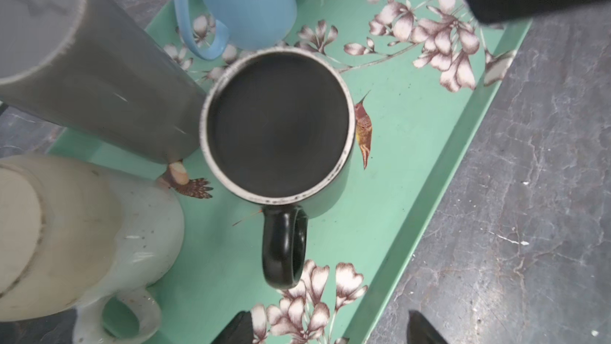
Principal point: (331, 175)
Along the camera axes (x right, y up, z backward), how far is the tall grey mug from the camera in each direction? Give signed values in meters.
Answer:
(-0.128, 0.052, -0.124)
